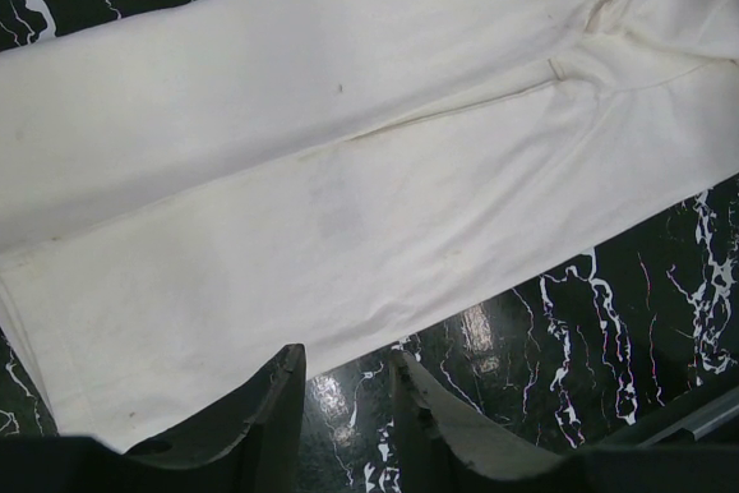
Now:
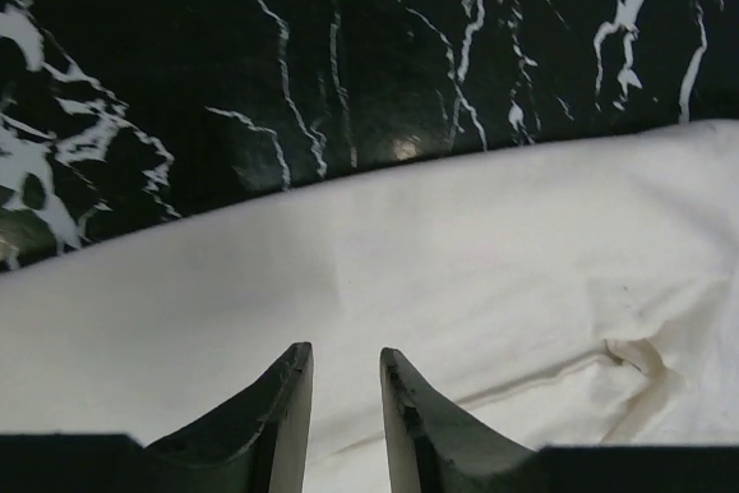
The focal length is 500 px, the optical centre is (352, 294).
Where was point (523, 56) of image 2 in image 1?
out of view
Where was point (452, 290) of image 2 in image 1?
[435, 24]
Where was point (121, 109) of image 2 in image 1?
out of view
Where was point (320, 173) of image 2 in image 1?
out of view
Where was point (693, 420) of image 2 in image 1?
[651, 145]
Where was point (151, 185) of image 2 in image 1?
out of view
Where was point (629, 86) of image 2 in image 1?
out of view
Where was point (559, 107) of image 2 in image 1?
out of view
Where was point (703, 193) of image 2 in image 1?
out of view
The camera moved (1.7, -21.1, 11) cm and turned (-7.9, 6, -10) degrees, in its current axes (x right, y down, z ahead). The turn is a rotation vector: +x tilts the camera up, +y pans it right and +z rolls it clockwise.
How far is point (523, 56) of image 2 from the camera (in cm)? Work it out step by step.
Same point in image 1: out of view, so can't triangulate
Estimated depth ≈ 18.0 cm
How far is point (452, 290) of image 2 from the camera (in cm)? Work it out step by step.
Same point in image 1: (435, 24)
Lens distortion: small
Corrected for the turn = (435, 24) rotated by (7.9, -6, 10) degrees = (442, -51)
Parallax in y = -51 - 290 = -341 px
Pixels from centre = -51 - 294 = -345 px
Depth = (focal length × move down - pixels from centre × move ahead) / parallax = (500 × (-21.1) - (-345) × 11) / (-341) = (-10550 - (-3795)) / (-341) = -6755 / (-341) = 19.8 cm
